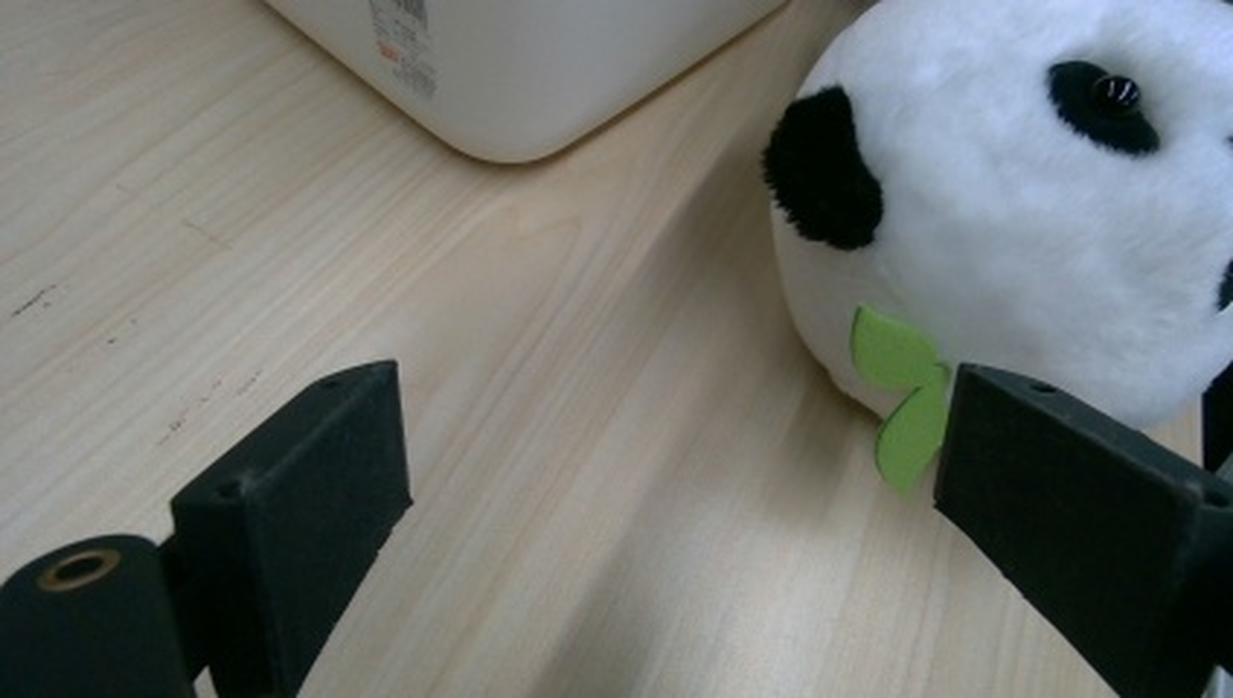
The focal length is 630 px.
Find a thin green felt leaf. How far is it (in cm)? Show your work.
Position in the image: (891, 347)
Opposite edges: (854, 338), (928, 371)
Size in the image = sqrt((928 - 854)^2 + (371 - 338)^2) = 81 px
Real size ≈ 1.9 cm
Depth = focal length * real size / size in the image = 630 * 1.9 / 81 = 14.8 cm
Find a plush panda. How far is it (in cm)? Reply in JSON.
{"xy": [998, 155], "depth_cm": 13.4}
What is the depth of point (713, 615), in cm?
16.9
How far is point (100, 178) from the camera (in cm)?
20.2
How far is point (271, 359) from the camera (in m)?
0.182
